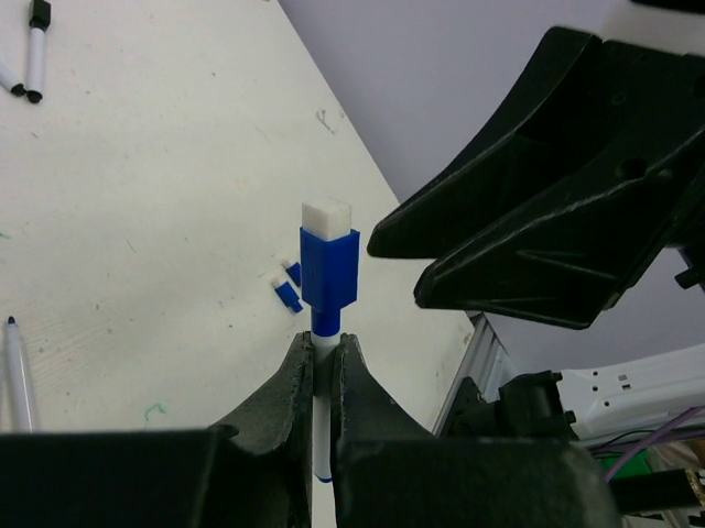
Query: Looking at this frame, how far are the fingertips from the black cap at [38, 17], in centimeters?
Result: 38.9 cm
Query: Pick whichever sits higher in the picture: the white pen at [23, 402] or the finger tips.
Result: the finger tips
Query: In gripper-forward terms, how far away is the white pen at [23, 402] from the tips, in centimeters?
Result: 2.2 cm
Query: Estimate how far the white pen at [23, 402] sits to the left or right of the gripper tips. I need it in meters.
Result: left 0.179 m
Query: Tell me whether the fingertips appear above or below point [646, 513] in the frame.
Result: above
